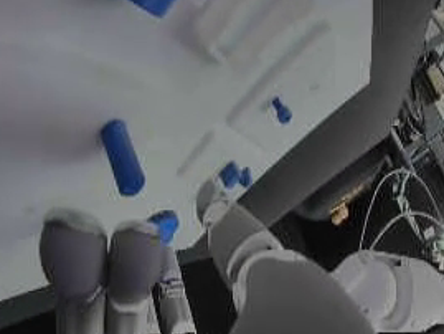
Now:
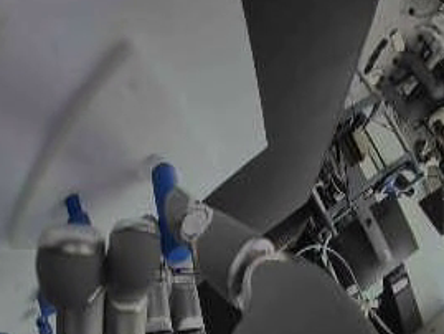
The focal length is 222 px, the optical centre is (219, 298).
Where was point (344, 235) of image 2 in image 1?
[422, 174]
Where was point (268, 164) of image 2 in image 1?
[366, 96]
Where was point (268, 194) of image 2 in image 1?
[361, 122]
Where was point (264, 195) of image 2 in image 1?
[359, 123]
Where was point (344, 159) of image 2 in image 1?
[419, 98]
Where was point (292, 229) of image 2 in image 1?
[370, 167]
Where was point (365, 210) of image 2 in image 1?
[443, 151]
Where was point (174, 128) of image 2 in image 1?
[328, 66]
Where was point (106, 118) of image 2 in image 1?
[306, 56]
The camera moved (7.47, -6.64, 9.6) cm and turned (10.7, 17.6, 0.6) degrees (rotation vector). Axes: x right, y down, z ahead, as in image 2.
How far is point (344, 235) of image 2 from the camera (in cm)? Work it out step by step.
Match in image 1: (422, 174)
Lens distortion: too large to triangulate
Depth ≈ 115.3 cm
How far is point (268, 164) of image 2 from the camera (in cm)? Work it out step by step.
Match in image 1: (366, 96)
Lens distortion: too large to triangulate
Depth ≈ 24.7 cm
